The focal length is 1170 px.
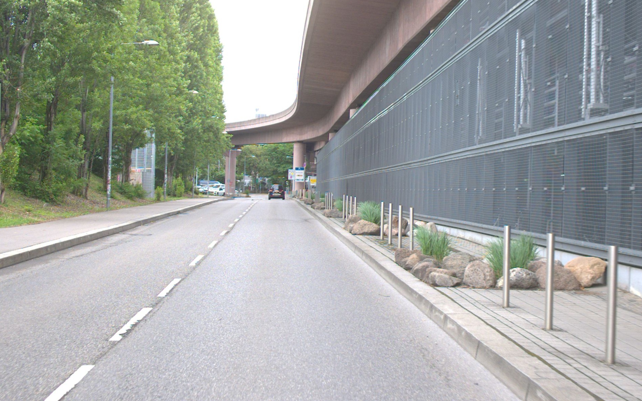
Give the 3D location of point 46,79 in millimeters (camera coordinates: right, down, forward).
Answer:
(-10515, -4596, 44652)

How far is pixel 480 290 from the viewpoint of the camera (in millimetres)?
15374

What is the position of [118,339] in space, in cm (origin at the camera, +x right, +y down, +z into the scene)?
(-199, 136, 1149)

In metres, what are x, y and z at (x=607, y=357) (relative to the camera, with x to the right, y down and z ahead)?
(2.37, 1.29, 9.67)

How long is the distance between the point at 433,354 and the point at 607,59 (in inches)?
323

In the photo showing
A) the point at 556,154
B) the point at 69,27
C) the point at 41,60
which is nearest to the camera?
the point at 556,154

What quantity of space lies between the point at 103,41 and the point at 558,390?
4508cm

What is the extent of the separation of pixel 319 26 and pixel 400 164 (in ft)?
60.0

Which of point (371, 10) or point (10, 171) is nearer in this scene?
point (10, 171)

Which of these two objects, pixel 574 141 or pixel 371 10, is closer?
pixel 574 141

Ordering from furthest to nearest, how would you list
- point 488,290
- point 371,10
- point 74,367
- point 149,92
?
point 149,92
point 371,10
point 488,290
point 74,367

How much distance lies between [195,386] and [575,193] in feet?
36.6

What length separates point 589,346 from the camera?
1028 cm

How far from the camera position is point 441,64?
1423 inches

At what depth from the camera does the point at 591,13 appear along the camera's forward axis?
714 inches

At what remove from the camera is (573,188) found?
18796 millimetres

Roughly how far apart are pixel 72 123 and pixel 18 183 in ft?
39.5

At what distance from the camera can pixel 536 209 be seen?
21597 mm

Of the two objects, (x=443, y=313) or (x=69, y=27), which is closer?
(x=443, y=313)

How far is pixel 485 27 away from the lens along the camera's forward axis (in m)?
28.1

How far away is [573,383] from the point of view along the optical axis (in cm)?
824

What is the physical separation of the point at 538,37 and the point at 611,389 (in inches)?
579

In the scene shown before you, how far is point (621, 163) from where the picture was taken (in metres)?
16.2
